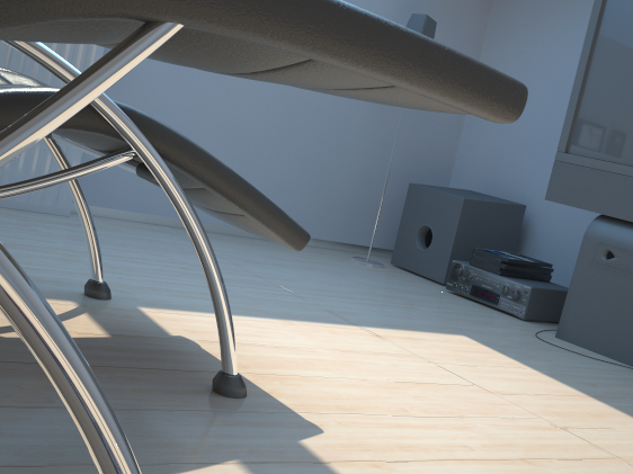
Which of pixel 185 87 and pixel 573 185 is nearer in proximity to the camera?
pixel 573 185

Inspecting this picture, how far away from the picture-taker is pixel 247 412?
199 cm

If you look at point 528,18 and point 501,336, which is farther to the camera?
point 528,18

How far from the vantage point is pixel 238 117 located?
4.47 meters

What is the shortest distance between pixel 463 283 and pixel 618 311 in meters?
0.82

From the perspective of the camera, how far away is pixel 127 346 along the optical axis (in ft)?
7.49

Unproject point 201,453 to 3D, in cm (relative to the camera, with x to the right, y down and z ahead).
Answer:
(-20, 37, 171)

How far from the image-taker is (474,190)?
508cm

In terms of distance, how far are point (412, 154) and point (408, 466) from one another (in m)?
3.30

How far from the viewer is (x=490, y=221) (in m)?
4.58

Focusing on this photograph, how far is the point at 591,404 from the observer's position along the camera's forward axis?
2.77m

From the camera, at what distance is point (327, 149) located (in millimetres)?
4770

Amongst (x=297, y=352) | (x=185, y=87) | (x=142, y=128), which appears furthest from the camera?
(x=185, y=87)

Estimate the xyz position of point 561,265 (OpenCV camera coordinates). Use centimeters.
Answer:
(112, 13, 455)

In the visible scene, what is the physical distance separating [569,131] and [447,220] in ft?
2.71

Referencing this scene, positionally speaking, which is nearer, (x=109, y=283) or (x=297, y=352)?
(x=297, y=352)

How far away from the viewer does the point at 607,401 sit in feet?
9.40

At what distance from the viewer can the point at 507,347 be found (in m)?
3.35

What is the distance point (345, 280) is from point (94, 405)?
318 centimetres

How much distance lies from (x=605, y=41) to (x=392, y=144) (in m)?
1.40

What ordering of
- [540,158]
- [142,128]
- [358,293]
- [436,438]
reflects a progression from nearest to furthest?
[142,128], [436,438], [358,293], [540,158]

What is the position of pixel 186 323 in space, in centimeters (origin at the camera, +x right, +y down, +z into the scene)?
(-34, 23, 263)

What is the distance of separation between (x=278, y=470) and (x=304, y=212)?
311 centimetres
